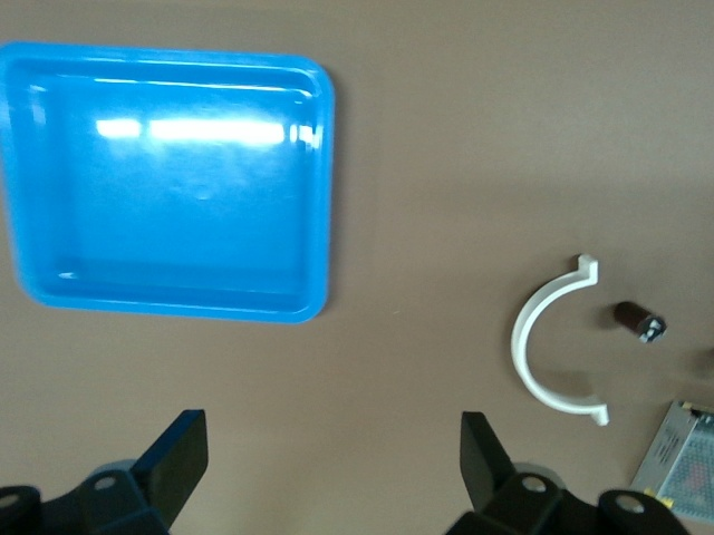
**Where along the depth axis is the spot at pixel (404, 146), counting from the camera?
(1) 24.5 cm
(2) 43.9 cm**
2

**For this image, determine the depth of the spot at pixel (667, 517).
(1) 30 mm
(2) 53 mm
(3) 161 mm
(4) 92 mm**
4

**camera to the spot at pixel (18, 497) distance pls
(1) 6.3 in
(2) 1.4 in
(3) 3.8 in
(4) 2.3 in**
3

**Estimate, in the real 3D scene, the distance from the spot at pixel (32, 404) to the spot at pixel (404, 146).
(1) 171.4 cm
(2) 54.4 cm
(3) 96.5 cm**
2

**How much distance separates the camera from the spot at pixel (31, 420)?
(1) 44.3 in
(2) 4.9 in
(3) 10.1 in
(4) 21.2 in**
4

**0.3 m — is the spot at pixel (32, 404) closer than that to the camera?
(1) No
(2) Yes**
1

